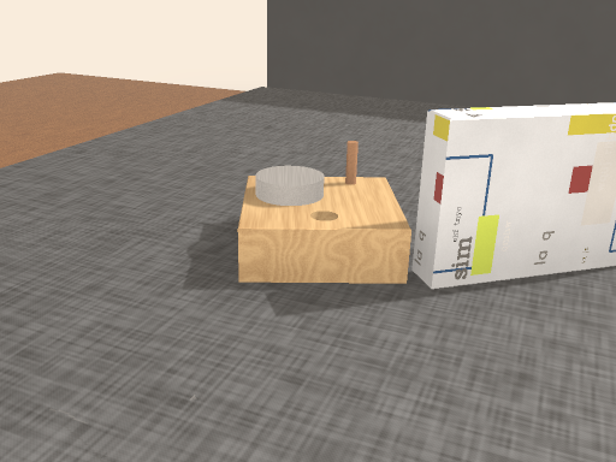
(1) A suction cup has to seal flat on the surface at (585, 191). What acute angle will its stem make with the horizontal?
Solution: 0 degrees
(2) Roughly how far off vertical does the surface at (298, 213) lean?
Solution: 90 degrees
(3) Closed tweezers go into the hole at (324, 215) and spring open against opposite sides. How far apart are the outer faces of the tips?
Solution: 14 mm
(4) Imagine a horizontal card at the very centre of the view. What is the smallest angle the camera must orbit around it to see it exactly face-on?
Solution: 68 degrees
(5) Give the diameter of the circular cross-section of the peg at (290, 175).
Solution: 37 mm
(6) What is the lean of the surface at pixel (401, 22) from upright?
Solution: 0 degrees
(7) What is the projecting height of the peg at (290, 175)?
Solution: 11 mm
